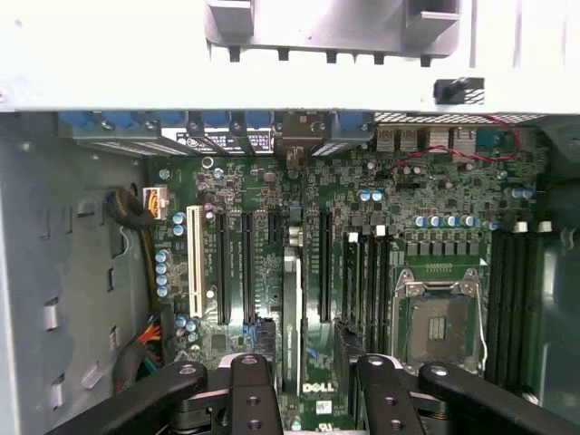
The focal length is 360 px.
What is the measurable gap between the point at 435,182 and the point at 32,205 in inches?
10.51

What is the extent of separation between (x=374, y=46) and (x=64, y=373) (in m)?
0.307

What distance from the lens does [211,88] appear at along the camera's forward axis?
12.8 cm

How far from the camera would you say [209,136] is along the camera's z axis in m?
0.176

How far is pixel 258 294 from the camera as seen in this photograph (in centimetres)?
29.0

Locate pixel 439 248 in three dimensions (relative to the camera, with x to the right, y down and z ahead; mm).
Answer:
(121, 22, 287)

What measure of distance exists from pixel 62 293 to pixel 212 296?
12.0cm

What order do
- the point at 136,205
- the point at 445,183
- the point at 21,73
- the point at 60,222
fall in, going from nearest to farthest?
the point at 21,73 → the point at 60,222 → the point at 136,205 → the point at 445,183

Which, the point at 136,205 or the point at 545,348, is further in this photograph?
the point at 545,348

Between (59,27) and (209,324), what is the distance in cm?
26.8

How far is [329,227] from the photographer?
27.9cm

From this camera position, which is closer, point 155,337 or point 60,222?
point 60,222

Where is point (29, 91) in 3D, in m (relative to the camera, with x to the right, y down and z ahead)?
(-0.092, -0.046, 0.125)

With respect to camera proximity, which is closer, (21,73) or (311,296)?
(21,73)

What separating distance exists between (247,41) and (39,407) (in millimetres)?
272

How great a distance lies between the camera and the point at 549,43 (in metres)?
0.301

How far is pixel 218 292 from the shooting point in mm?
285

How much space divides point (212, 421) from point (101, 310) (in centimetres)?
15.3

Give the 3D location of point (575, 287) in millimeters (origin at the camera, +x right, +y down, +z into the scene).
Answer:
(221, 51, 273)

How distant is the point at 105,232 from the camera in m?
0.218

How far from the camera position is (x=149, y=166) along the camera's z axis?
275 mm

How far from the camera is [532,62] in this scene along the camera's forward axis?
30.1 cm

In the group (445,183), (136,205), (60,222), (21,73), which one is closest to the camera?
(21,73)
